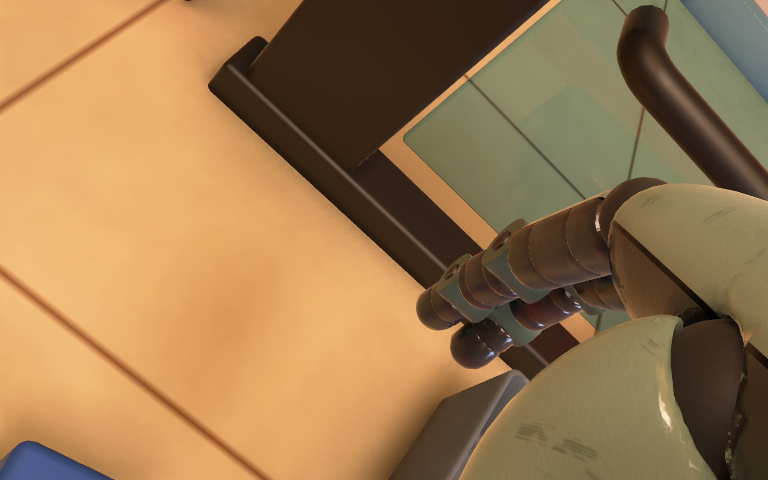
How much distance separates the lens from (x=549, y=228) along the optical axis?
5.33 inches

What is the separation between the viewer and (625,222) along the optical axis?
0.344 ft

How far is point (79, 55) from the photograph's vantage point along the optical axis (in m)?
0.314

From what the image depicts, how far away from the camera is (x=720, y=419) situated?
70mm

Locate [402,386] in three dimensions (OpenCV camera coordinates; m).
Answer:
(0.009, 0.070, 0.344)

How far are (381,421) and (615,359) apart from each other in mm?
262

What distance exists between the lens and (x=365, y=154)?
1.133ft

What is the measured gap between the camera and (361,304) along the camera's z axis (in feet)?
1.152

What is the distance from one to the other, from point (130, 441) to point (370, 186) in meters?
0.167

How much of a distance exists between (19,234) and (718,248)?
249mm

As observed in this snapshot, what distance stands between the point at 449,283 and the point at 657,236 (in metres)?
0.077

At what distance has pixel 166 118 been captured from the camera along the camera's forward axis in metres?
0.328

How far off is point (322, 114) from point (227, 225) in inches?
2.71

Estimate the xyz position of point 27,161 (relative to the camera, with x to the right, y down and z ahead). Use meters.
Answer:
(-0.137, -0.030, 0.278)

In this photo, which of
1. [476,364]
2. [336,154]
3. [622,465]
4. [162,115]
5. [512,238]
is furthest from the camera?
[336,154]

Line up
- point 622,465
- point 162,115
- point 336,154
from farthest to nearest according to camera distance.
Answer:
point 336,154, point 162,115, point 622,465

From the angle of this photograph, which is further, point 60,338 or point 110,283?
point 110,283

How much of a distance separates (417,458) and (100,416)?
130 millimetres

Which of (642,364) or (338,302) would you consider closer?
(642,364)

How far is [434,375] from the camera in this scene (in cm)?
36.0

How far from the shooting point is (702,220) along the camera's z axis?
0.299ft

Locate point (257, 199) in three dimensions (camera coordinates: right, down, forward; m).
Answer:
(-0.060, -0.019, 0.340)
